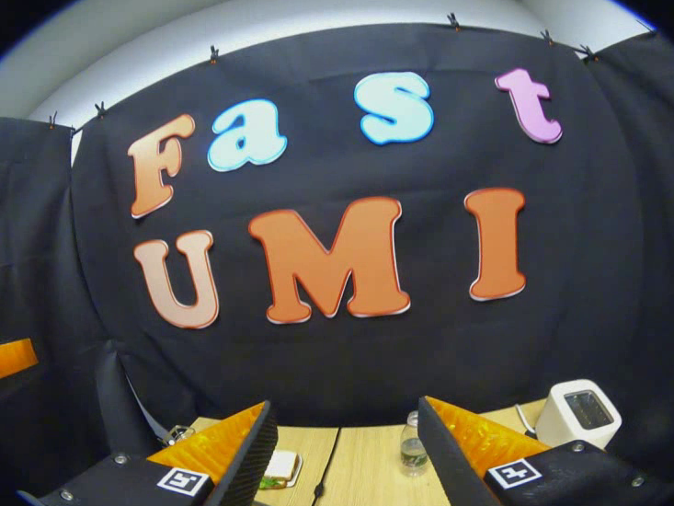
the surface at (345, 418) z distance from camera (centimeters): 71
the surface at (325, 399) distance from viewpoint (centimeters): 71
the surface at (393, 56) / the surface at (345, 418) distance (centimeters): 113
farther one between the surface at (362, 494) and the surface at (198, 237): surface at (198, 237)
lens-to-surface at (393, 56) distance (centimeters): 60
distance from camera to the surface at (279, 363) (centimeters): 71
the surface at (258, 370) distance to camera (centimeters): 72
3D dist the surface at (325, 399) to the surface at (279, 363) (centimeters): 17
